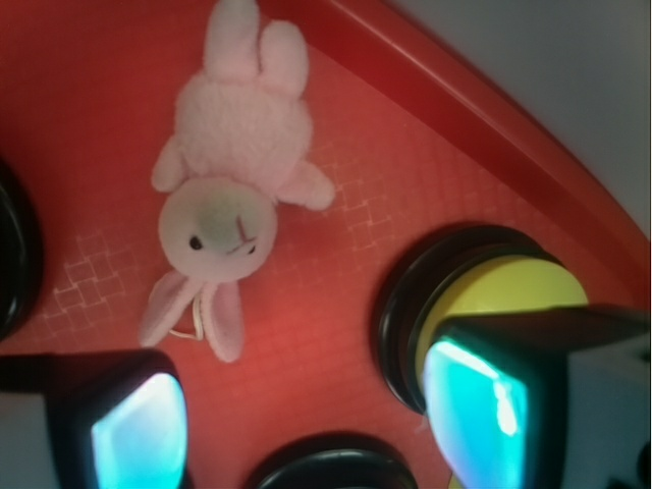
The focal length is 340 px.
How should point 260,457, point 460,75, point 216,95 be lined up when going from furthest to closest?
point 260,457, point 460,75, point 216,95

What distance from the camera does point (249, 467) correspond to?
148 millimetres

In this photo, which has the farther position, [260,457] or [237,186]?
[260,457]

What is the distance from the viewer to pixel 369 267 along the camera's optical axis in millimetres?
136

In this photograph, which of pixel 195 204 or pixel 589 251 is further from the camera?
pixel 589 251

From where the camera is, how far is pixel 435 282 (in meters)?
0.12

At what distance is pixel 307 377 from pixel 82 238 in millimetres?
102

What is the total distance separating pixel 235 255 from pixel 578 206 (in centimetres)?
14.1

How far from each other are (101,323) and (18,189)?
55 millimetres

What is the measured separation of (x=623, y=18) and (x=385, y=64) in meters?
0.13

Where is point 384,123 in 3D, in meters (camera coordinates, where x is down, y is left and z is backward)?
(-0.047, -0.028, -0.125)

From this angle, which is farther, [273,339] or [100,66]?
[273,339]

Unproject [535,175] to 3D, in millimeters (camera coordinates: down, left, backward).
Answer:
(-29, -90, -129)

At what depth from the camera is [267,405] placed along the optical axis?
0.14 m

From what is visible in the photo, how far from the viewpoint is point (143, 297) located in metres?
0.12

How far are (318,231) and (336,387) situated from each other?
7.0cm

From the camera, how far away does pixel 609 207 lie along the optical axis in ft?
0.45

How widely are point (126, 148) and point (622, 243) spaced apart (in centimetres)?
21.2

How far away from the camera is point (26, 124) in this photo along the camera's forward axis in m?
0.10

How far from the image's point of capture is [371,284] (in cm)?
13.8

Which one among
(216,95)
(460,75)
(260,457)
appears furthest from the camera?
(260,457)

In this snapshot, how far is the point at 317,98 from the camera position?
0.12m

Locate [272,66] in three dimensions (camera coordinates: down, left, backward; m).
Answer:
(-0.050, 0.010, -0.091)
